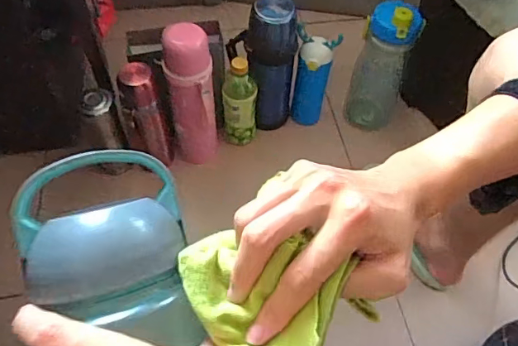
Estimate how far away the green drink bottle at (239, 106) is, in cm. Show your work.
Endpoints: (239, 56), (239, 145)
True size ~ 16.9 cm
Size in the image = 145 - 56 = 89 px
Focal length ~ 460 px
Distance from the camera = focal length * true size / size in the image = 460 * 16.9 / 89 = 87.3 cm
